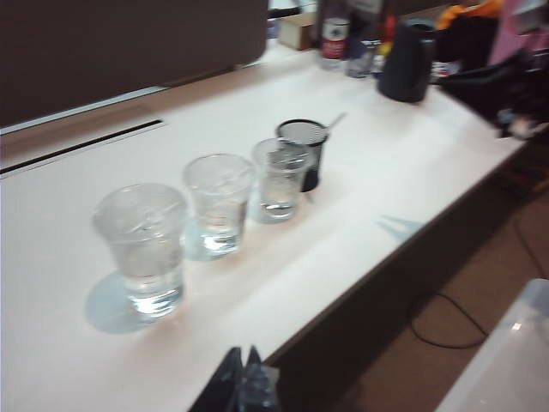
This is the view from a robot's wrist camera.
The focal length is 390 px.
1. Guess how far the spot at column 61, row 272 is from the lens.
roughly 0.524 m
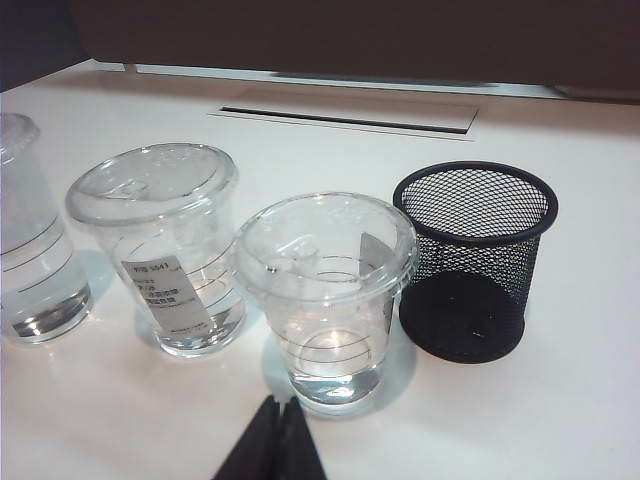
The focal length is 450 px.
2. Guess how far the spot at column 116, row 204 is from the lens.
roughly 0.255 m
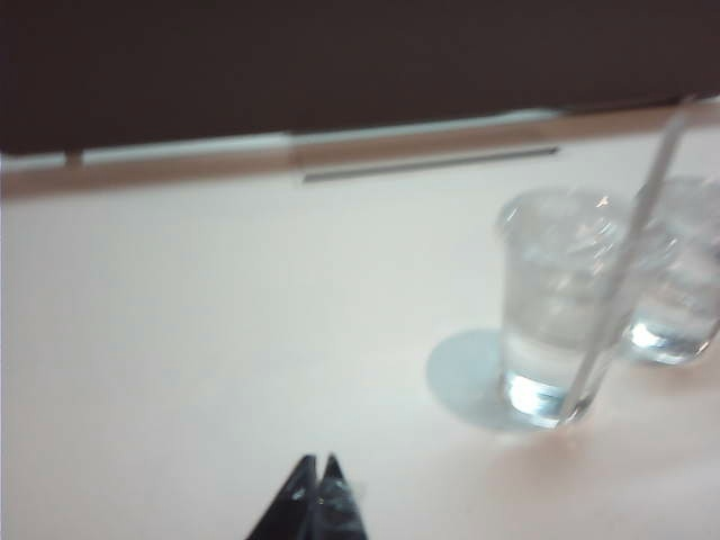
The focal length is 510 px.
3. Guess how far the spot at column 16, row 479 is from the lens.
roughly 0.325 m
